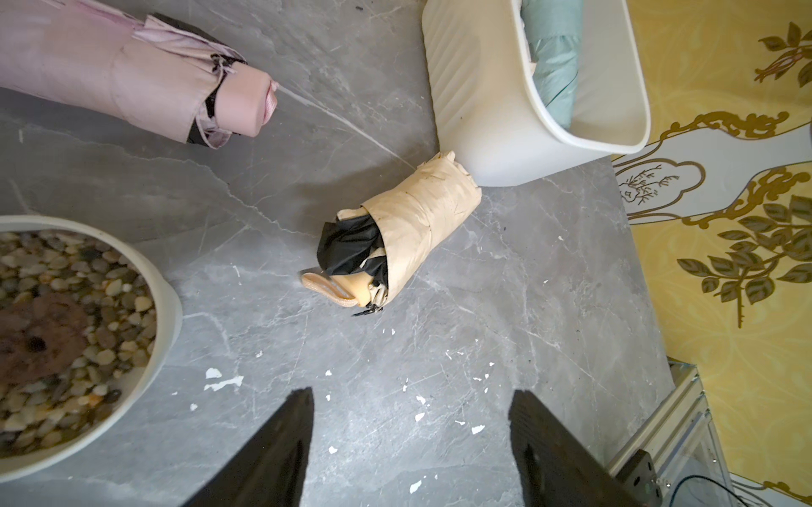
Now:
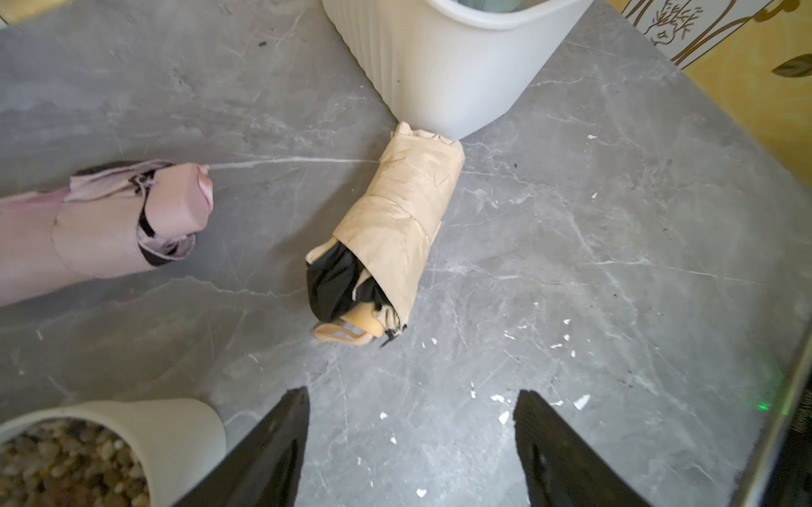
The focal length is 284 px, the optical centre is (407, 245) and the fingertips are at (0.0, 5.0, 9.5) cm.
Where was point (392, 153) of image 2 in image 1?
[434, 170]
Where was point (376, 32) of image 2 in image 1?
[465, 74]
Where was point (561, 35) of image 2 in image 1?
[580, 162]
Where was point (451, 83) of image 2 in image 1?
[503, 148]
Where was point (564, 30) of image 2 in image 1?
[585, 160]
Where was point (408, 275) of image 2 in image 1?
[408, 270]
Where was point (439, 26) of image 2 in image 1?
[521, 110]
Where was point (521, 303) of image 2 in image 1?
[466, 334]
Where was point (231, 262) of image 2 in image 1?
[252, 176]
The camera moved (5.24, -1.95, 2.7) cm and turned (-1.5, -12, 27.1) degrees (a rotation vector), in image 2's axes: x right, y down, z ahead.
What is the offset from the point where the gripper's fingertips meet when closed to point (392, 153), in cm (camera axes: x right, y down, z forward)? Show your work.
Same point in image 1: (434, 170)
Lens distortion: small
Corrected for the turn = (434, 170) rotated by (1.5, 12, -27.1) degrees = (453, 142)
Shift in x = 453 - 392 = 61 px
Pixels from centre = 453 - 407 = 46 px
Depth = (focal length * move right - pixels from centre * move ahead) / shift = (284 * 5.24 - 46 * 2.7) / 61 = (1488.16 - 124.2) / 61 = 1363.96 / 61 = 22.4 cm
Right of the camera ~ -1.2 cm
Down from the camera ~ -6.9 cm
From the fingertips = (right, down, depth) - fingertips = (-1.2, -6.9, 22.4) - (0.0, 5.0, 9.5) = (-1.2, -11.9, 12.9) cm
Between the fingers? no
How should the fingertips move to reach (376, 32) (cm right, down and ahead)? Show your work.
Same point in image 1: (465, 74)
Lens distortion: small, but non-square pixels can throw off triangulation
Depth ~ 21.5 cm
Right of the camera ~ -2.4 cm
Down from the camera ~ -15.2 cm
From the fingertips = (right, down, depth) - fingertips = (-2.4, -15.2, 21.5) - (0.0, 5.0, 9.5) = (-2.4, -20.2, 12.0) cm
Between the fingers? no
